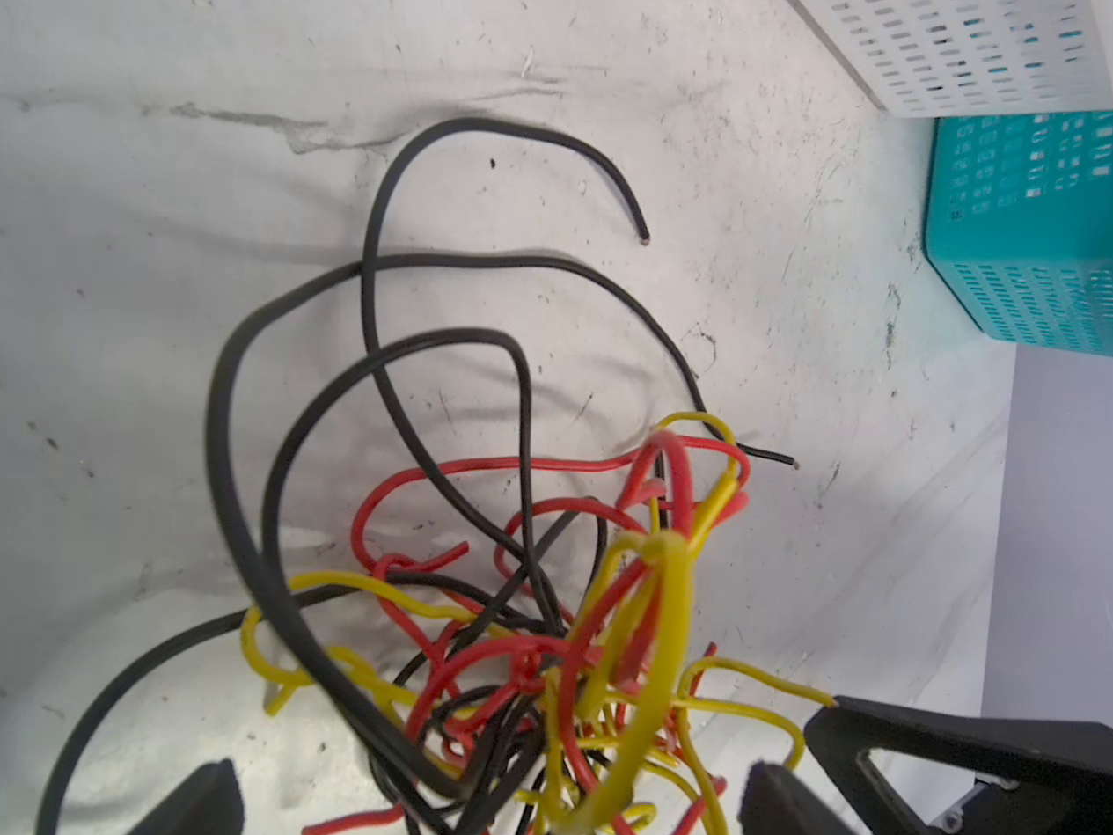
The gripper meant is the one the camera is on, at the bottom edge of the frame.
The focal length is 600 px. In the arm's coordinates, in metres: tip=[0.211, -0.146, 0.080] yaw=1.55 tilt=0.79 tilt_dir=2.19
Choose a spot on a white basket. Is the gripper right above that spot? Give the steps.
White basket: at (1015, 28)
Going straight down, the gripper lands at: (318, 680)
Offset right in the picture ≈ 0.259 m
Offset up in the picture ≈ 0.210 m
Picture right, in the arm's axes = (cos(yaw), sin(yaw)) = (cos(1.55), sin(1.55)) = (0.021, 1.000)
Picture up, in the arm's axes = (-sin(yaw), cos(yaw)) = (-1.000, 0.021)
Move = offset right * picture right + offset up * picture up = 0.259 * (0.021, 1.000) + 0.210 * (-1.000, 0.021) = (-0.205, 0.263) m
Goal = tip + move = (0.211, -0.146) + (-0.205, 0.263) = (0.006, 0.117) m
Distance to move = sqrt((-0.205)^2 + 0.263^2) = 0.333 m
Lined up (within 0.02 m)? 0.333 >= 0.02, so no
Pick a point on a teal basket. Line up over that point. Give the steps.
Teal basket: at (1056, 201)
Going straight down, the gripper lands at: (318, 680)
Offset right in the picture ≈ 0.400 m
Offset up in the picture ≈ 0.182 m
Picture right, in the arm's axes = (cos(yaw), sin(yaw)) = (cos(1.55), sin(1.55)) = (0.021, 1.000)
Picture up, in the arm's axes = (-sin(yaw), cos(yaw)) = (-1.000, 0.021)
Move = offset right * picture right + offset up * picture up = 0.400 * (0.021, 1.000) + 0.182 * (-1.000, 0.021) = (-0.174, 0.404) m
Goal = tip + move = (0.211, -0.146) + (-0.174, 0.404) = (0.037, 0.258) m
Distance to move = sqrt((-0.174)^2 + 0.404^2) = 0.440 m
Already lined up (within 0.02 m)? 0.440 >= 0.02, so no
